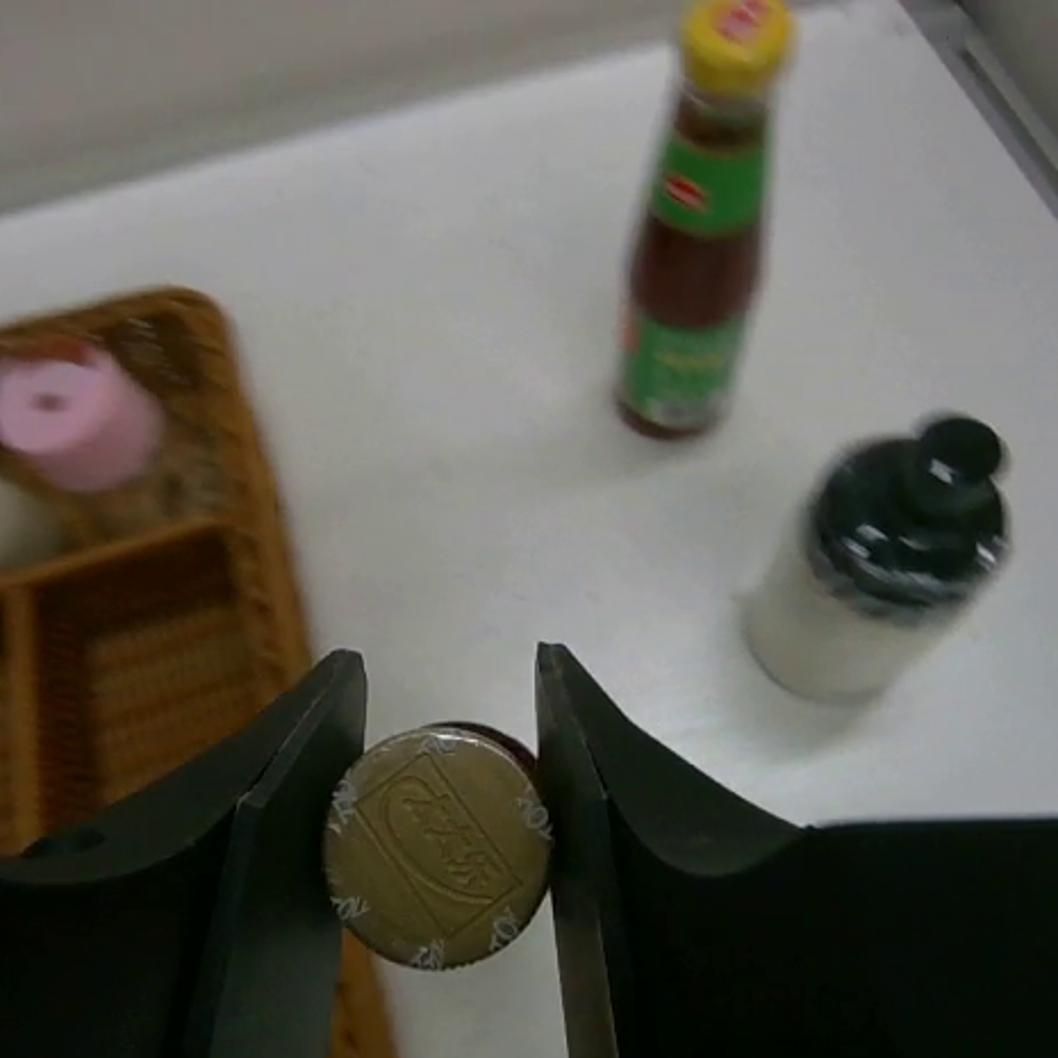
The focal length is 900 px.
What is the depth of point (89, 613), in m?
0.378
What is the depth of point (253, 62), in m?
0.511
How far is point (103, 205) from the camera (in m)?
0.515
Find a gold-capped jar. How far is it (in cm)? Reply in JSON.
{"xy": [435, 854], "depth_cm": 10.0}
